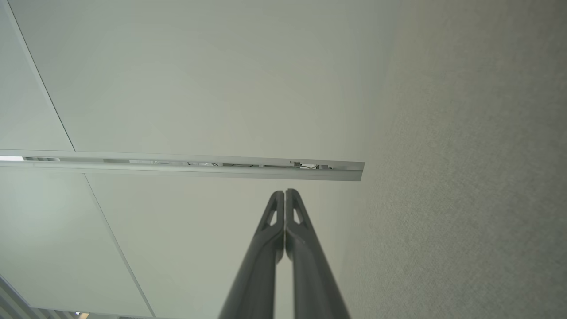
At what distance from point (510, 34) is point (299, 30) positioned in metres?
0.516

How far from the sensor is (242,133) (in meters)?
0.689

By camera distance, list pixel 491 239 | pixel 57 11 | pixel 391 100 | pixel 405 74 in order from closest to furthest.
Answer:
1. pixel 491 239
2. pixel 405 74
3. pixel 391 100
4. pixel 57 11

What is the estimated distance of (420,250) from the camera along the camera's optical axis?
0.705ft

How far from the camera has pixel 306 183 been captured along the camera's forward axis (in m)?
0.765

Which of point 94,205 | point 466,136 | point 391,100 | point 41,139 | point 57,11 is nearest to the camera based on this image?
point 466,136

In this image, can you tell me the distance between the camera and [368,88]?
0.619 meters

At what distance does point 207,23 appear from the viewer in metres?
0.546

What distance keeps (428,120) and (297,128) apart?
484 millimetres

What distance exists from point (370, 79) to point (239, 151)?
44.5 cm

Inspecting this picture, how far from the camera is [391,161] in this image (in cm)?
29.2

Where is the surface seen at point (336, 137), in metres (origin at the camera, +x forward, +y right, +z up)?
(0.692, 0.167, 0.128)

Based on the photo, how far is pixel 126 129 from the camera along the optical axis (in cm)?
68.4

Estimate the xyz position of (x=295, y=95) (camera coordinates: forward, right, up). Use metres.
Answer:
(0.630, 0.035, 0.238)

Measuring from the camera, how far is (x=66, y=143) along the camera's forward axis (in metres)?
0.702

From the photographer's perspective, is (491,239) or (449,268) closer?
(491,239)

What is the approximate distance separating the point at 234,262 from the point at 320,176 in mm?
534

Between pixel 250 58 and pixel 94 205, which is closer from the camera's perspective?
pixel 250 58

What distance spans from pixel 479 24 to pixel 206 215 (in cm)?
84.9

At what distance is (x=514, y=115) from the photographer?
13.0 centimetres

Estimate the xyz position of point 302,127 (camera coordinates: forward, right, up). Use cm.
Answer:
(67.7, 6.0, 15.4)

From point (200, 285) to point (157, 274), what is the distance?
0.653ft

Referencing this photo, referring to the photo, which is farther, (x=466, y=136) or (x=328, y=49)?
(x=328, y=49)
